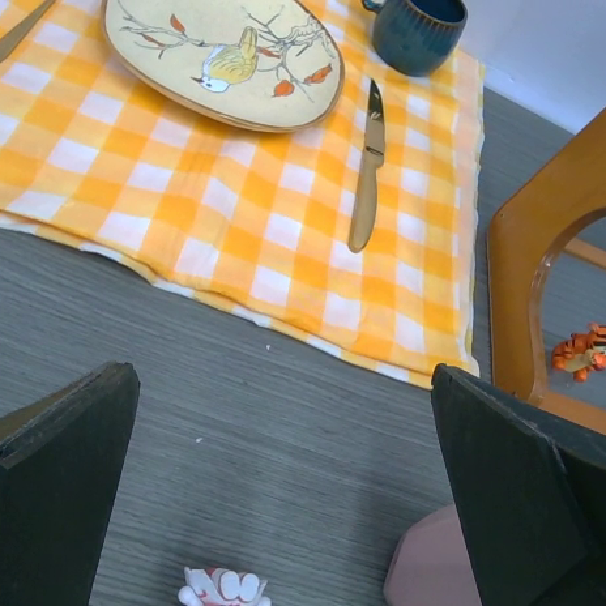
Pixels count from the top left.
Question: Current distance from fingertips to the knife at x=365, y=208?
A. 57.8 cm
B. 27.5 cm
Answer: B

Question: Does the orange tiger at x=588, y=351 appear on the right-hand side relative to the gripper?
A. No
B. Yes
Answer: B

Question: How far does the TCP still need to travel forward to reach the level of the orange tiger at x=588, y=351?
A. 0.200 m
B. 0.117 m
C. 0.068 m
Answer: B

